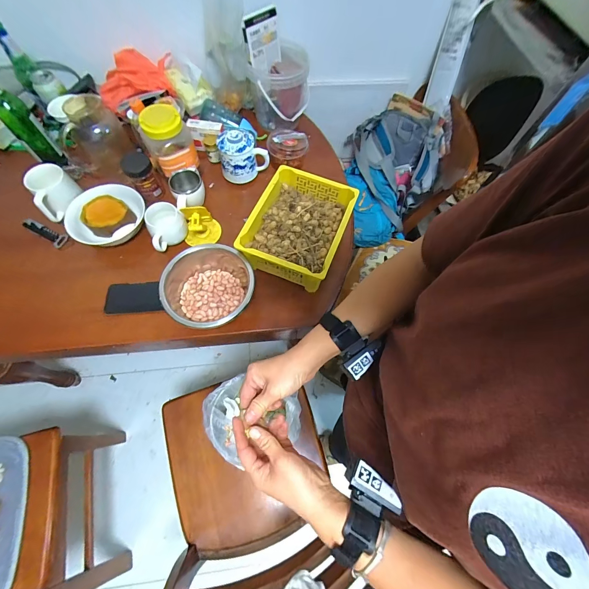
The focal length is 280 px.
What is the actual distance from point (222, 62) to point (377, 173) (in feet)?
1.955

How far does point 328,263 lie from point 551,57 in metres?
0.762

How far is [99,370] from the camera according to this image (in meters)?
1.282

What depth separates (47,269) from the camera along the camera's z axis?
0.661 metres

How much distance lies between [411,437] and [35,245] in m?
0.900

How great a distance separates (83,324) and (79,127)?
0.449 meters

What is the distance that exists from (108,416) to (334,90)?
1547 millimetres

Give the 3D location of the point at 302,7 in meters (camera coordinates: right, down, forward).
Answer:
(0.016, -0.583, 0.574)

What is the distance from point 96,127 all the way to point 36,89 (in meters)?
0.216

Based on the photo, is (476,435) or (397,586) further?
(397,586)

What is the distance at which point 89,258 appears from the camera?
693mm

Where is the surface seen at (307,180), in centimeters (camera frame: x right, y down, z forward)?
(3.3, -29.1, 72.5)

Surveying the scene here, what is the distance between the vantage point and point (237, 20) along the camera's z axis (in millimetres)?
677

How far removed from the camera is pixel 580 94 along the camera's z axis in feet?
1.903

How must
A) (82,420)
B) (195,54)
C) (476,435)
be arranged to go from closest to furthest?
1. (476,435)
2. (195,54)
3. (82,420)

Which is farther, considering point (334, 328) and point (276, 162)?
point (276, 162)

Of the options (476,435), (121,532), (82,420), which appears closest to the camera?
(476,435)

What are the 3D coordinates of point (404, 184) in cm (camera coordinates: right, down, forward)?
(41.3, -41.3, 105.9)

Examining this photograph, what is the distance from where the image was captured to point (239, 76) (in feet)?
2.637

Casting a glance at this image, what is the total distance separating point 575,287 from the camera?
6.83 inches

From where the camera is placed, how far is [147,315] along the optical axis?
0.643m

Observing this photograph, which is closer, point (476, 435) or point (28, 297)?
point (476, 435)

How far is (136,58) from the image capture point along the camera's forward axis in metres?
0.760
